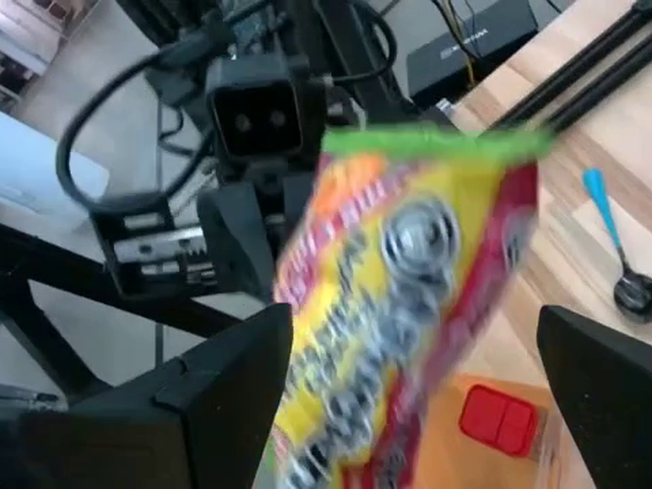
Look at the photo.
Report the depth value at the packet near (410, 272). About 0.119 m
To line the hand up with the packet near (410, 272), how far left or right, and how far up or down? Left: 0.001 m; up: 0.008 m
